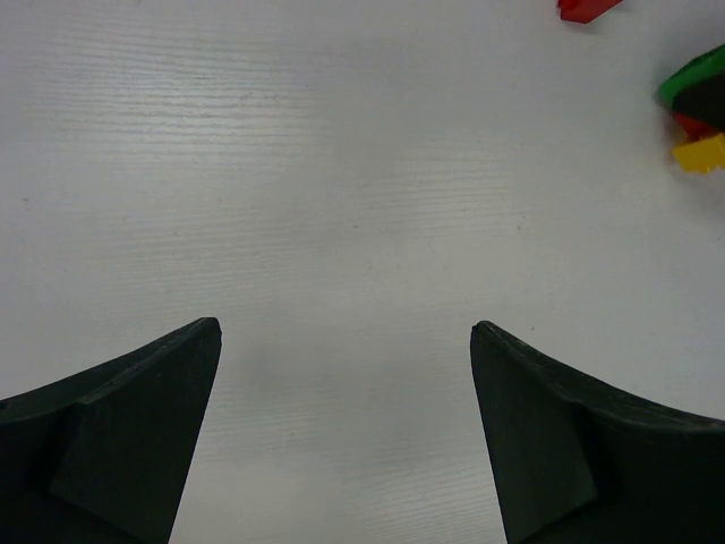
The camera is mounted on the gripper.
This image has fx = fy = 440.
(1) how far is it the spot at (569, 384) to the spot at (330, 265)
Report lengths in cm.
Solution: 18.5 cm
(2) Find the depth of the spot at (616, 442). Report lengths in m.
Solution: 0.064 m
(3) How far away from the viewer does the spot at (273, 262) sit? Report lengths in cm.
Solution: 25.6 cm
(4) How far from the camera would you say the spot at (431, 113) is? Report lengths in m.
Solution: 0.263 m
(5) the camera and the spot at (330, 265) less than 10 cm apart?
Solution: no
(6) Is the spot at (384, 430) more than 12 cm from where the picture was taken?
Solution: yes
